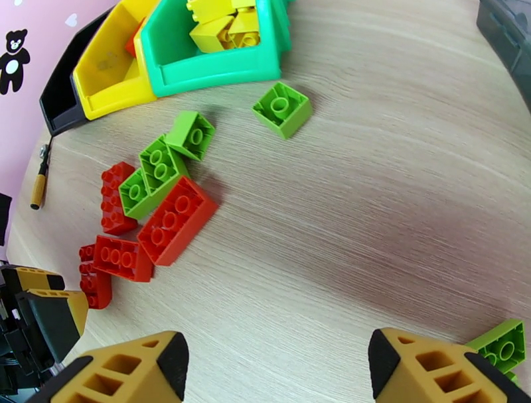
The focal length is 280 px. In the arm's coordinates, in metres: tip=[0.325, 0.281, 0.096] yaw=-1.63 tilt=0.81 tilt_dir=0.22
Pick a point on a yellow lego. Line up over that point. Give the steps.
Yellow lego: pixel (207, 10)
Spot straight below the gripper: (316, 320)
Gap right in the image ≈ -0.075 m
Gap up in the image ≈ 0.268 m
Image right, in the arm's axes = (cos(yaw), sin(yaw)) = (cos(-1.63), sin(-1.63)) = (-0.059, -0.998)
Image up, in the arm's axes = (-sin(yaw), cos(yaw)) = (0.998, -0.059)
Move = gap right · image right + gap up · image up = -0.075 · (-0.059, -0.998) + 0.268 · (0.998, -0.059) = (0.272, 0.059) m
Goal = tip + move = (0.325, 0.281) + (0.272, 0.059) = (0.597, 0.340) m
Length of the move = √(0.272² + 0.059²) = 0.278 m
Lined up to begin with (within 0.02 m)? 0.278 ≥ 0.02, so no
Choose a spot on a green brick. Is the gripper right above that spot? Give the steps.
Green brick: pixel (283, 109)
Spot straight below the gripper: (316, 320)
Gap right in the image ≈ -0.012 m
Gap up in the image ≈ 0.144 m
Image right, in the arm's axes = (cos(yaw), sin(yaw)) = (cos(-1.63), sin(-1.63)) = (-0.059, -0.998)
Image up, in the arm's axes = (-sin(yaw), cos(yaw)) = (0.998, -0.059)
Move = gap right · image right + gap up · image up = -0.012 · (-0.059, -0.998) + 0.144 · (0.998, -0.059) = (0.144, 0.003) m
Goal = tip + move = (0.325, 0.281) + (0.144, 0.003) = (0.469, 0.284) m
Length of the move = √(0.144² + 0.003²) = 0.144 m
Lined up (within 0.02 m)? 0.144 ≥ 0.02, so no
